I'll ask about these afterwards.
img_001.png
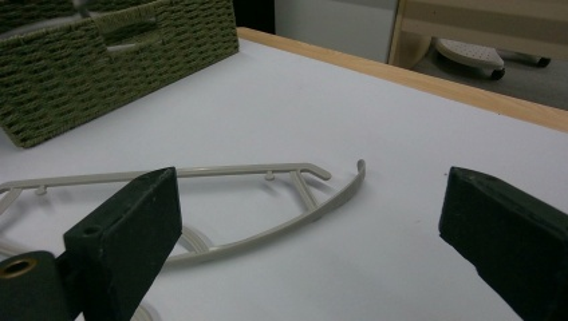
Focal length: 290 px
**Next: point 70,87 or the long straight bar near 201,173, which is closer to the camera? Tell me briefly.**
the long straight bar near 201,173

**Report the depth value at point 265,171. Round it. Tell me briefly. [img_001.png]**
Looks like 29 cm.

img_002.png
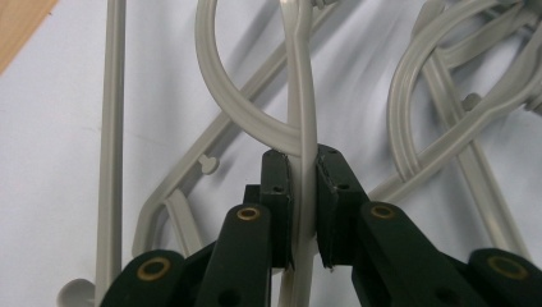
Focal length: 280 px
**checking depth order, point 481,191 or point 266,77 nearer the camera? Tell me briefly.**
Point 481,191 is closest.

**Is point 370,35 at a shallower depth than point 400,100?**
no

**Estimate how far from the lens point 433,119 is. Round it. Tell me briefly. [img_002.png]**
I'd say 14 cm.

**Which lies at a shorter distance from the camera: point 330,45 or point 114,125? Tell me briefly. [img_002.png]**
Point 114,125, it seems.

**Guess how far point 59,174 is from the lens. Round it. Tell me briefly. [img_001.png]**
It's about 33 cm away.

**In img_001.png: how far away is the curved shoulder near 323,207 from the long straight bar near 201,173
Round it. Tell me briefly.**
13 cm

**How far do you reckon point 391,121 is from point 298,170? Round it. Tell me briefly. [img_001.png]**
Around 16 cm.

